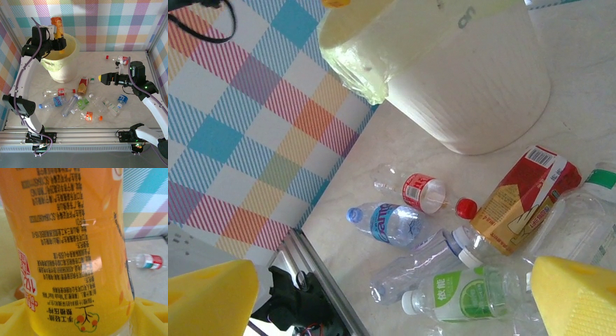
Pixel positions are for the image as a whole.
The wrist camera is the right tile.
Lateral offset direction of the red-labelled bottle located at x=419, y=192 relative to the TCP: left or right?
Right.

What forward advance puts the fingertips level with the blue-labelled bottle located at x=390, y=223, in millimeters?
302 mm.

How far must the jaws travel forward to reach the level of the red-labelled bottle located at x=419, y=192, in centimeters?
32.4 cm.

